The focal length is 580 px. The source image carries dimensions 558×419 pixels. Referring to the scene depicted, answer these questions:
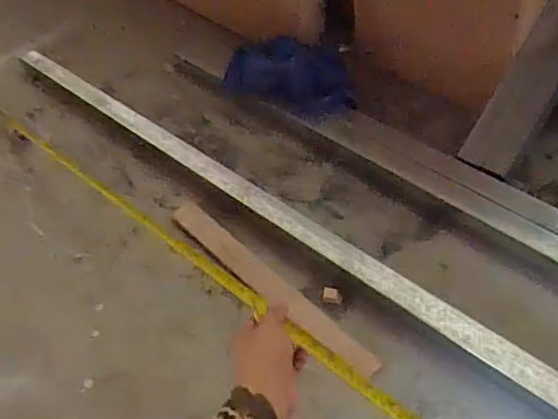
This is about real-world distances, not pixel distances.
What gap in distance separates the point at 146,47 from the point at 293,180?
62.2cm

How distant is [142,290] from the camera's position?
3.350 feet

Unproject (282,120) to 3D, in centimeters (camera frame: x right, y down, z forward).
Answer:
(0.8, -19.4, 125.4)

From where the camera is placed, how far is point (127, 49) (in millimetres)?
1504

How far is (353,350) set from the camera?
881mm

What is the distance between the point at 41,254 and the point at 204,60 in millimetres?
591

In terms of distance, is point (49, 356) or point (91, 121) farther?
point (91, 121)

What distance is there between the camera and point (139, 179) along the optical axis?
1.194 meters

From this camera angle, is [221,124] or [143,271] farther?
[221,124]

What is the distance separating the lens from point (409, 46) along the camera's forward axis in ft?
3.761

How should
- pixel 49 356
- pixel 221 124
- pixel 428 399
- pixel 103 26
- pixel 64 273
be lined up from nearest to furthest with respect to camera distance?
pixel 428 399 < pixel 49 356 < pixel 64 273 < pixel 221 124 < pixel 103 26

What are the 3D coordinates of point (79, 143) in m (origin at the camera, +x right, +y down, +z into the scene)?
(-0.432, -0.144, 1.265)

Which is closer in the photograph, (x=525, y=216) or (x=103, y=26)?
(x=525, y=216)

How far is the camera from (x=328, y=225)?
3.412ft

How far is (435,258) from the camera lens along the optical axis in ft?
3.220

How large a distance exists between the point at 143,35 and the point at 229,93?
418mm

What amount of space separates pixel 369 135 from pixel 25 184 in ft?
2.364

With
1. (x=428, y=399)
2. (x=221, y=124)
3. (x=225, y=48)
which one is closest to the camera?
(x=428, y=399)

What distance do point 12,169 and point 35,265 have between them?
0.280 metres

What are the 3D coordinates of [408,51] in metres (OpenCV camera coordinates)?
(0.260, -0.318, 1.152)

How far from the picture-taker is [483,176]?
3.488ft

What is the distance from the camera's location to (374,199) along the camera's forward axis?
106.6cm

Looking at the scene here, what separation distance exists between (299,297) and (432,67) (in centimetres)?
53.2
